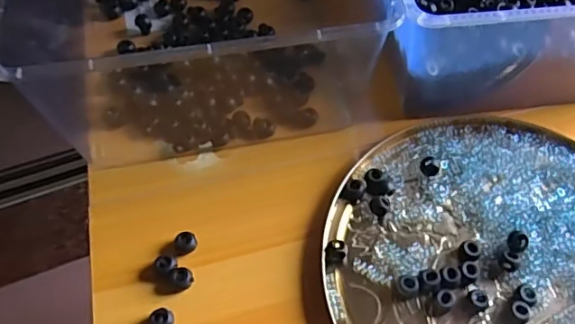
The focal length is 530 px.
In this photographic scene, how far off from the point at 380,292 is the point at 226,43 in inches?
11.92

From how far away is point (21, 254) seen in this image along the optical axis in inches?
40.25

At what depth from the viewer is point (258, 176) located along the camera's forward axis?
0.482 m

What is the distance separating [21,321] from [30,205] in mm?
222

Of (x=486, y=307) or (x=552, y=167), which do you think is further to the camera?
(x=552, y=167)

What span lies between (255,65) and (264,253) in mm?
203

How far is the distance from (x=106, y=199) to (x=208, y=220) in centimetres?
8.8

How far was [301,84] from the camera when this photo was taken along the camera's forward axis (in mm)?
532

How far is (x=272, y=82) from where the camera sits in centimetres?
52.9

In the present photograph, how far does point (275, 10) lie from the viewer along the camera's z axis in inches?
23.83

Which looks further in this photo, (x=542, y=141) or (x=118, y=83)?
(x=118, y=83)

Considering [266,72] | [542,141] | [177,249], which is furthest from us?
[266,72]

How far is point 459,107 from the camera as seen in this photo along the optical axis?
19.27 inches

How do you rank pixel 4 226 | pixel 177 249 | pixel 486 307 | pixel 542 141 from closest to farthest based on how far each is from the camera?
pixel 486 307
pixel 177 249
pixel 542 141
pixel 4 226

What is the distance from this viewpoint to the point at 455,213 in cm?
44.7

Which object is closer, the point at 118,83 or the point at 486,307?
the point at 486,307

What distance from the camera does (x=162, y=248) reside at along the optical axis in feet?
1.448

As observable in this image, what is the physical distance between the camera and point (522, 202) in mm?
442

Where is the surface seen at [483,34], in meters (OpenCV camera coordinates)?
(0.171, -0.111, 0.446)

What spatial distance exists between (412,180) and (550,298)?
14.8 cm

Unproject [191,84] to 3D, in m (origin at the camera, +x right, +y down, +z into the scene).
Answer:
(-0.091, -0.075, 0.522)

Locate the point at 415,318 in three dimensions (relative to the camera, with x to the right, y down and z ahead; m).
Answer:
(0.098, 0.119, 0.397)

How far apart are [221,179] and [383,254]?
6.24 inches
